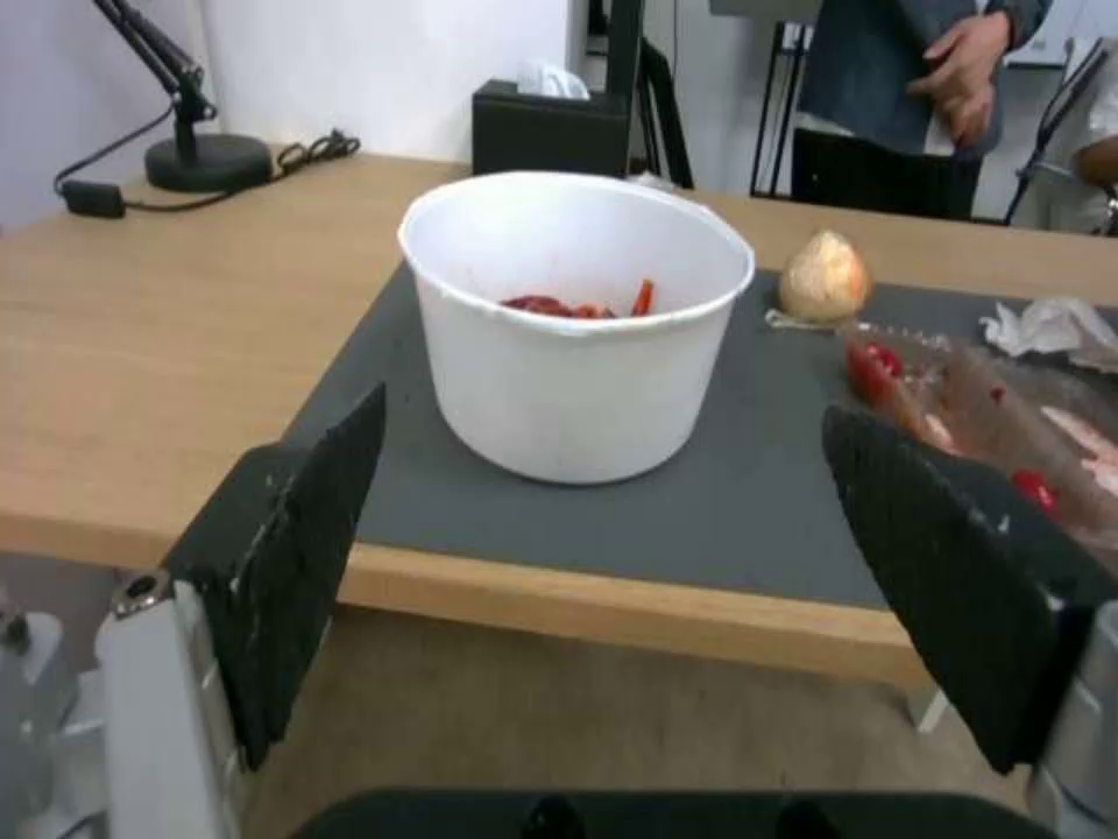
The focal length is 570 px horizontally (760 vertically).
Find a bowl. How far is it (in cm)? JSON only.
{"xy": [577, 325], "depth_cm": 27.6}
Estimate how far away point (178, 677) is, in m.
0.06
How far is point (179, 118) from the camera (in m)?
0.69
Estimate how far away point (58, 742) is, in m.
0.07
